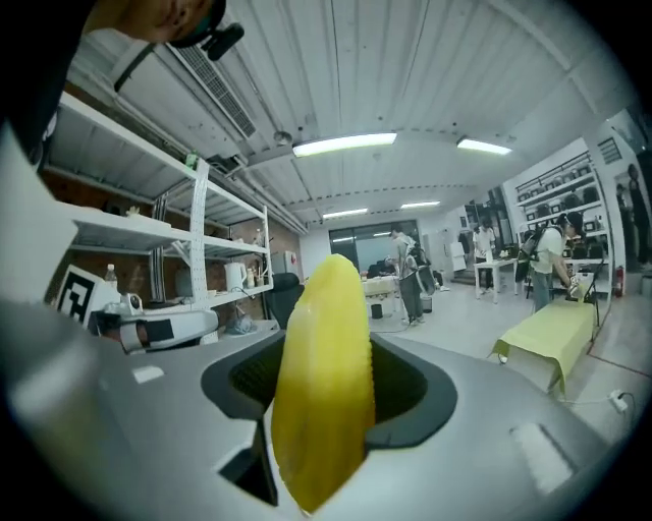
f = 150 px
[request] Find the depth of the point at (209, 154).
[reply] about 1.24 meters
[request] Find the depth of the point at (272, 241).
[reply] about 3.38 meters
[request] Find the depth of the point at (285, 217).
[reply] about 3.49 meters
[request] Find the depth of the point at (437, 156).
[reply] about 2.09 meters
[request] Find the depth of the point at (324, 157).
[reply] about 2.16 meters
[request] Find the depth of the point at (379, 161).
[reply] about 2.34 meters
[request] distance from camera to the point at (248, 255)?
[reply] about 2.11 meters
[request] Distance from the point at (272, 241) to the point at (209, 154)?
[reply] about 2.28 meters
